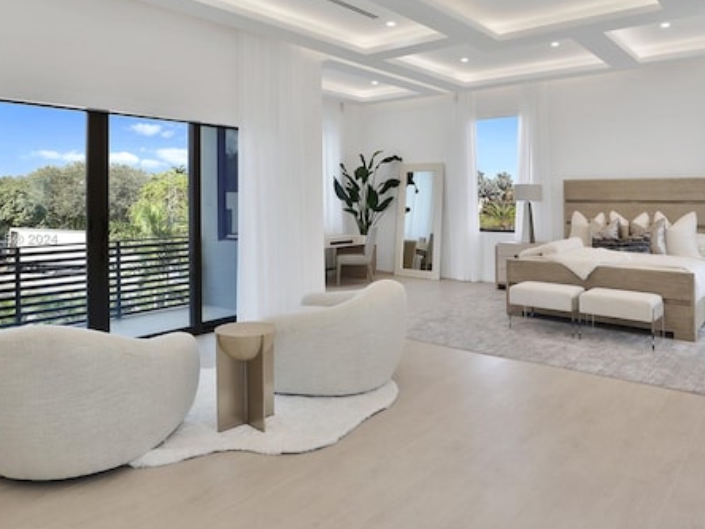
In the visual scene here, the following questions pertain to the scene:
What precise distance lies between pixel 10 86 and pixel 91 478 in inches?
112

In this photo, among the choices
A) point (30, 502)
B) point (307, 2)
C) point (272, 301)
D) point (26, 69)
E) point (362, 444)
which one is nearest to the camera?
point (30, 502)

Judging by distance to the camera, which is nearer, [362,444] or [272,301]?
[362,444]

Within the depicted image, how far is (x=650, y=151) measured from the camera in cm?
675

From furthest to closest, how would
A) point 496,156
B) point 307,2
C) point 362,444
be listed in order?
point 496,156 > point 307,2 > point 362,444

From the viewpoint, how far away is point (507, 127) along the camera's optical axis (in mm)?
8138

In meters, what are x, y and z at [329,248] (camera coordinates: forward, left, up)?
(8.25, 0.35, 0.25)

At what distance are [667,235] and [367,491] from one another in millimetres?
5331

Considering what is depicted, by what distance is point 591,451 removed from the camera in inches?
109

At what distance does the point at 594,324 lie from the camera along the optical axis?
535 centimetres

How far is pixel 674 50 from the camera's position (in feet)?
19.8

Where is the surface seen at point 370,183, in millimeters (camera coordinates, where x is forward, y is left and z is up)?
(9293, -317, 1399)

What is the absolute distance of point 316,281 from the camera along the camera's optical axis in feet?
20.4

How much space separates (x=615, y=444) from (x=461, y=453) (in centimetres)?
82

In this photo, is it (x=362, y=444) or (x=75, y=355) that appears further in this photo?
(x=362, y=444)

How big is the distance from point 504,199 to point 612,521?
6.53 meters

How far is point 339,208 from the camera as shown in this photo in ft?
29.9

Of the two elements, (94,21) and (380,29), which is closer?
(94,21)

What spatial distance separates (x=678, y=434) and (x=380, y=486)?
1.71m

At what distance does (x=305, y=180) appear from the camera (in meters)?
6.01

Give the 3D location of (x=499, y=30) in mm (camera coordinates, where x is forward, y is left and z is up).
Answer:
(5516, -1526, 2425)

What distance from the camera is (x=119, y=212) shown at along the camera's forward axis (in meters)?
4.75

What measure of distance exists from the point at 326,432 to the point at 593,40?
4719 mm
